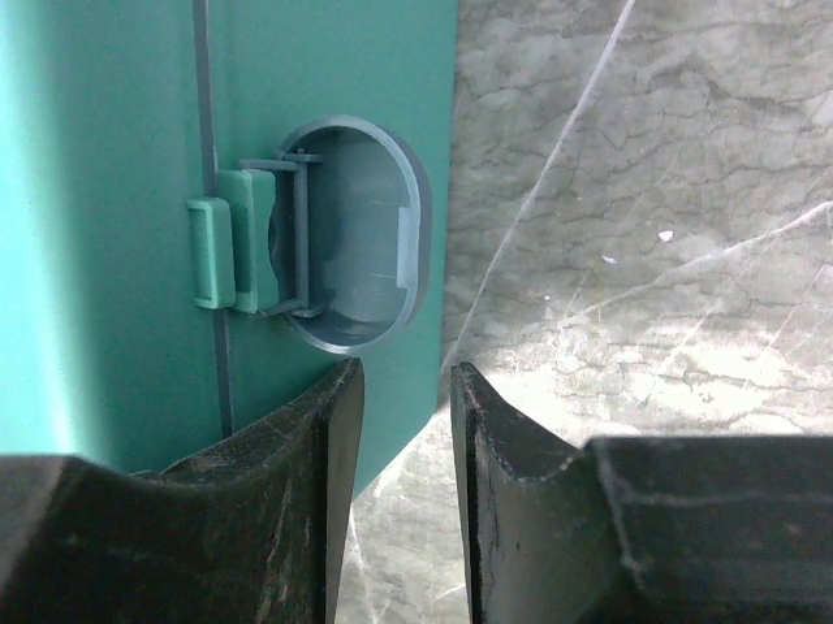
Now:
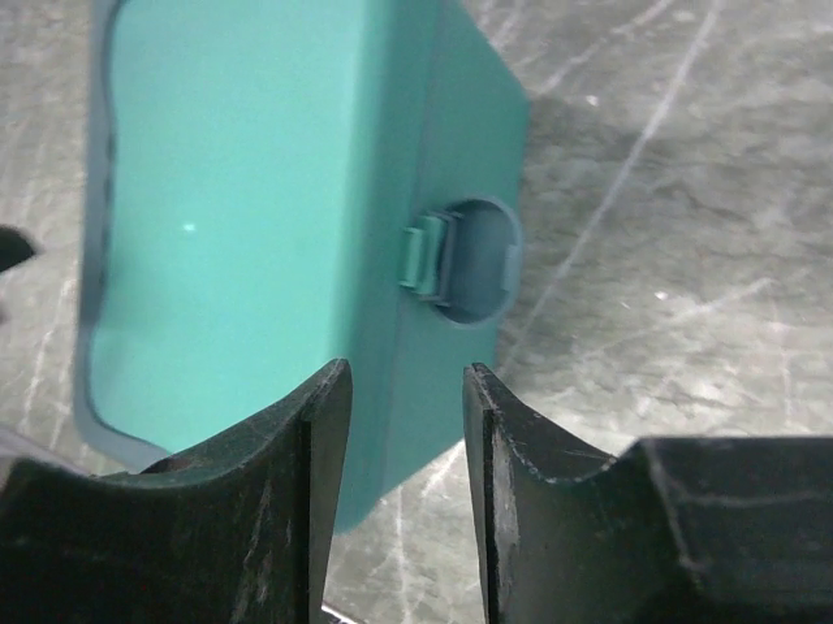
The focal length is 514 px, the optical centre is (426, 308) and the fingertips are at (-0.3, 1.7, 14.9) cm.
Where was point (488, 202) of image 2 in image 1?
[360, 131]
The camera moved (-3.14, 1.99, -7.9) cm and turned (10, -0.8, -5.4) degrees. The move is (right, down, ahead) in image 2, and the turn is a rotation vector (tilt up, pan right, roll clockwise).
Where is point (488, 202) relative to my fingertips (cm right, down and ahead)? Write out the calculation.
In image 1: (360, 131)
Lens distortion: small
Without the rotation = (360, 131) rotated by (-10, 0.8, 5.4) degrees = (382, 222)
Disparity in x = 382 - 488 = -106 px
Pixels from centre = 382 - 426 = -44 px
Depth = (focal length * move right - pixels from centre * move ahead) / disparity = (514 * (-3.14) - (-44) * (-7.9)) / (-106) = (-1613.96 - 347.6) / (-106) = -1961.56 / (-106) = 18.5 cm
Right of the camera = (x - centre x) * depth / focal length = (488 - 426) * 18.5 / 514 = 2.2 cm
Down from the camera = (y - centre y) * depth / focal length = (202 - 308) * 18.5 / 514 = -3.8 cm
From the fingertips = (right, down, depth) - fingertips = (2.2, -3.8, 18.5) - (-0.3, 1.7, 14.9) = (2.5, -5.5, 3.6) cm
Between the fingers? no
